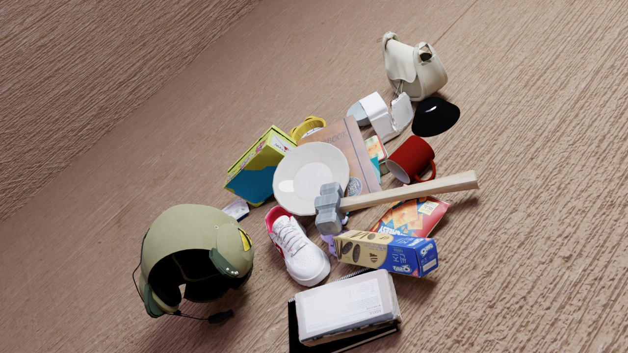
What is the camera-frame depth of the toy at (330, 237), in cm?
97.1
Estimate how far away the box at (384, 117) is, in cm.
114.7
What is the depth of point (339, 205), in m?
0.872
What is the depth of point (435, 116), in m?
1.076
